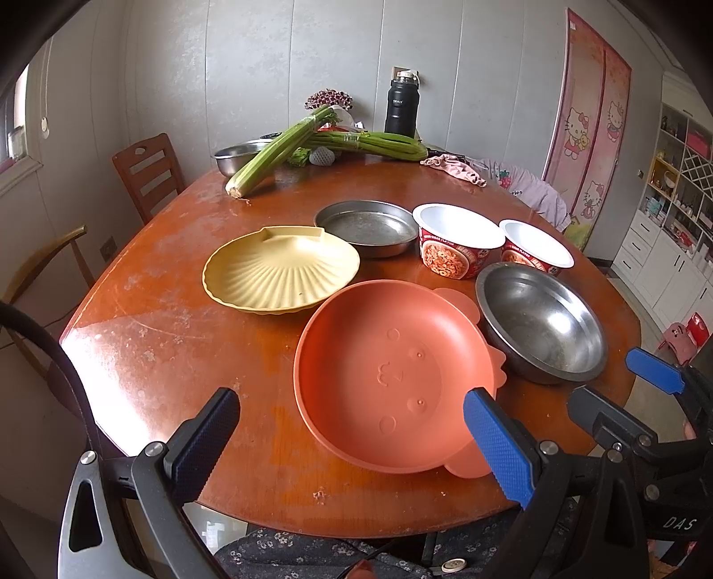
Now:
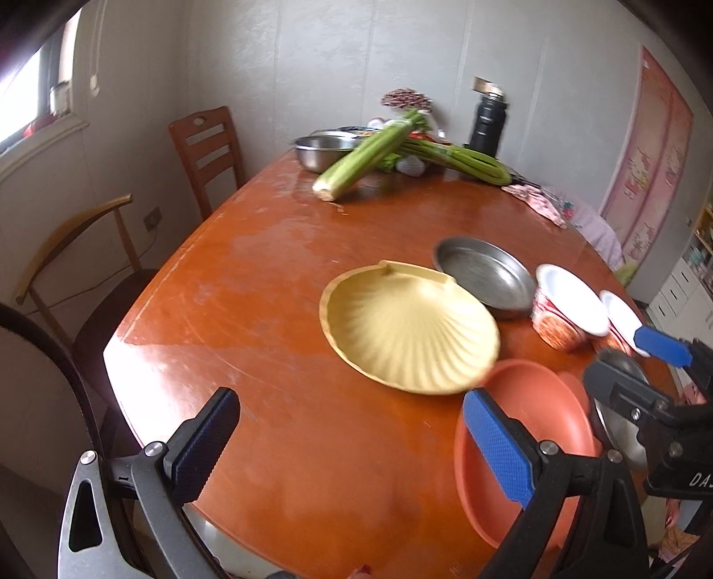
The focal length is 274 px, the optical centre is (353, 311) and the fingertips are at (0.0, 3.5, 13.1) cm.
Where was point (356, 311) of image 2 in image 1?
[237, 270]
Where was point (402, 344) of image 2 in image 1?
[272, 287]
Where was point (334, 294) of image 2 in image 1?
[214, 259]
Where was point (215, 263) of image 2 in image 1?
[142, 260]
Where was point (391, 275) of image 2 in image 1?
[270, 238]
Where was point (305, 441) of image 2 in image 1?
[185, 368]
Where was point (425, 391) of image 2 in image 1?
[283, 310]
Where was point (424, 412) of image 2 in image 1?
[284, 326]
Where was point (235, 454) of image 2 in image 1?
[136, 386]
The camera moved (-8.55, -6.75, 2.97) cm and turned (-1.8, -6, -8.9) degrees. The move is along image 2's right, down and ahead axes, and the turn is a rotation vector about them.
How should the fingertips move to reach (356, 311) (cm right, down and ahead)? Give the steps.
Same point in image 1: (237, 270)
Lens distortion: too large to triangulate
Depth: about 24.2 cm
Right of the camera = (x - centre x) * depth / focal length = (356 - 353) * 24.2 / 274 = 0.3 cm
Down from the camera = (y - centre y) * depth / focal length = (311 - 311) * 24.2 / 274 = 0.0 cm
Offset = (right, down, depth) - fingertips = (0.3, 0.0, 24.2) - (0.0, 3.5, 13.1) = (0.3, -3.5, 11.1) cm
Between the fingers? no
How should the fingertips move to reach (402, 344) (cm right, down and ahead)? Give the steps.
Same point in image 1: (272, 287)
Lens distortion: small
With the camera's turn undone = (272, 287) rotated by (1.8, 6, 8.9) degrees = (307, 269)
Parallax in x = 307 - 402 = -95 px
Pixels from centre = 307 - 353 = -46 px
Depth = (focal length * move right - pixels from centre * move ahead) / parallax = (274 * (-8.55) - (-46) * 2.97) / (-95) = (-2342.7 - (-136.62)) / (-95) = -2206.08 / (-95) = 23.2 cm
Right of the camera = (x - centre x) * depth / focal length = (402 - 353) * 23.2 / 274 = 4.1 cm
Down from the camera = (y - centre y) * depth / focal length = (344 - 311) * 23.2 / 274 = 2.8 cm
Offset = (right, down, depth) - fingertips = (4.1, 2.8, 23.2) - (0.0, 3.5, 13.1) = (4.1, -0.7, 10.1) cm
Between the fingers? no
